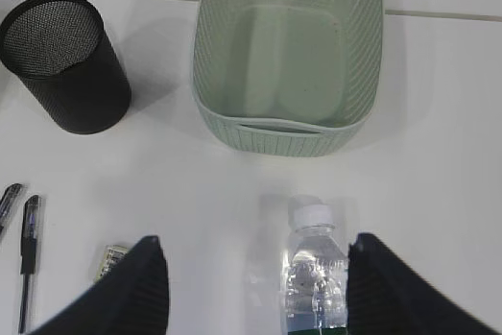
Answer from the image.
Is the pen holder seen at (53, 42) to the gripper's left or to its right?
left

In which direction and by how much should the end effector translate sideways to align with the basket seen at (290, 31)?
right by 4.5 centimetres

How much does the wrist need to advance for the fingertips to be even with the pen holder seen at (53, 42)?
33.8 centimetres

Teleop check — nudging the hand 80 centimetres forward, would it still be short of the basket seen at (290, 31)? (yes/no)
no

